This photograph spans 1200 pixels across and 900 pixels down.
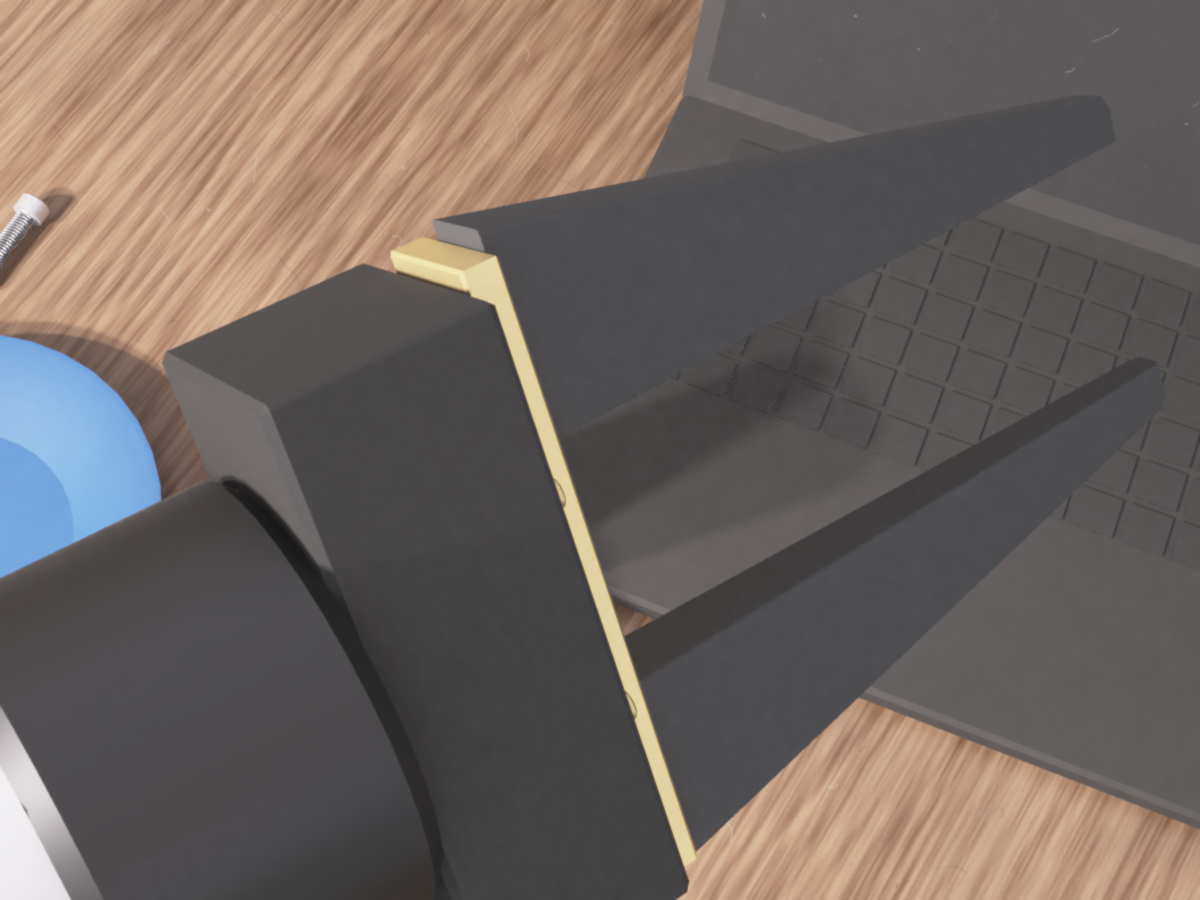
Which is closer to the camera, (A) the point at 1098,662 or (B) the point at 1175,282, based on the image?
(A) the point at 1098,662

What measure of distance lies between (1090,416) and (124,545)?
162 millimetres

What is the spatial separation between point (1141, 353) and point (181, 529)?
1.802ft

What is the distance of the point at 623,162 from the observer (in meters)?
0.77

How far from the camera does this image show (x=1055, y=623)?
2.203 ft

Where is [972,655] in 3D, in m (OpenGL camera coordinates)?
(0.133, -0.073, -0.666)

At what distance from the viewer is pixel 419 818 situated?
0.754 ft

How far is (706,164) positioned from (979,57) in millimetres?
115

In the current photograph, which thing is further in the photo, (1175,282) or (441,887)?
(1175,282)

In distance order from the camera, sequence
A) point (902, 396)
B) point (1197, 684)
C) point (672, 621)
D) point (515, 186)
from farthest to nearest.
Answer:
1. point (515, 186)
2. point (902, 396)
3. point (1197, 684)
4. point (672, 621)

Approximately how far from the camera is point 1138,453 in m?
0.70

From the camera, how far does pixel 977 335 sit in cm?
71.9

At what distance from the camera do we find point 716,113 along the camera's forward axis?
763mm

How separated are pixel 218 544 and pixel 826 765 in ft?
1.51

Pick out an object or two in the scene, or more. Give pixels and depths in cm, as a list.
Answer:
- laptop [954, 371]: 71.4 cm

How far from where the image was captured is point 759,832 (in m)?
0.65

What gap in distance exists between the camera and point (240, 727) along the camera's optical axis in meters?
0.22

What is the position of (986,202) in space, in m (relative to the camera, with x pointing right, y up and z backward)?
(0.060, 0.038, -0.291)
